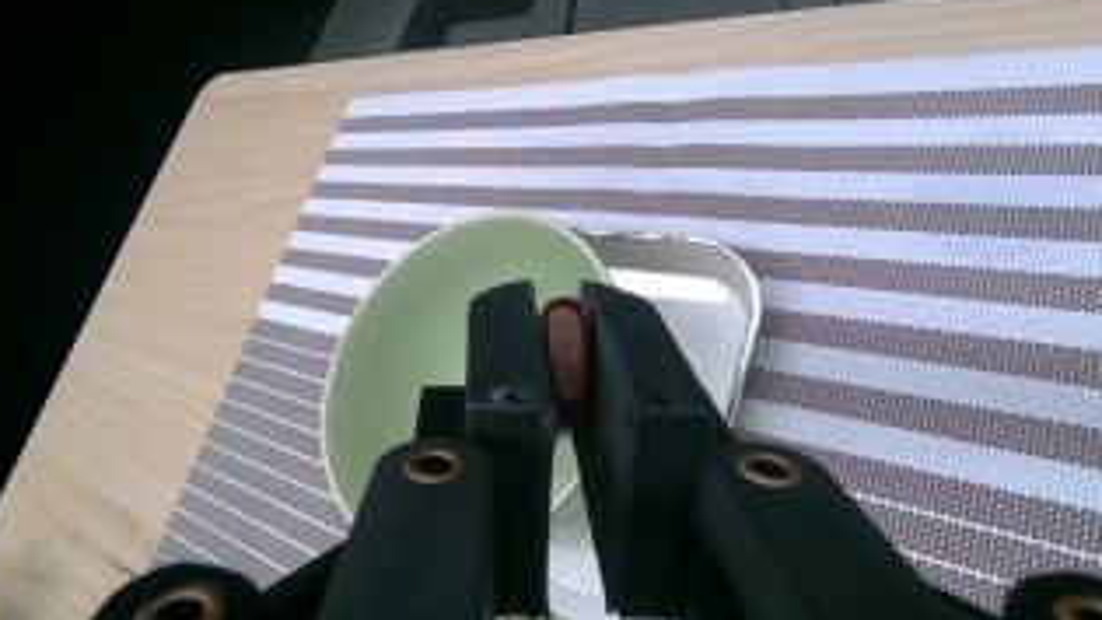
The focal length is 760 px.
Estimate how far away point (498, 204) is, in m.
0.37
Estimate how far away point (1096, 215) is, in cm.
22.9
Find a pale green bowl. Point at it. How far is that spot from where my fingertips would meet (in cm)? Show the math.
Where the fingertips would meet: at (538, 331), depth ≈ 11.2 cm
Pale green bowl: at (400, 352), depth ≈ 30.2 cm
Forward = object depth - fingertip depth = 30.2 - 11.2 = 19.0 cm
Right of the fingertips ≈ -4.0 cm
Down from the fingertips ≈ 1.9 cm
Straight-line distance = √(forward² + right² + down²) = √(19.0² + (-4.0)² + 1.9²) = 19.5 cm
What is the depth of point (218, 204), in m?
0.53
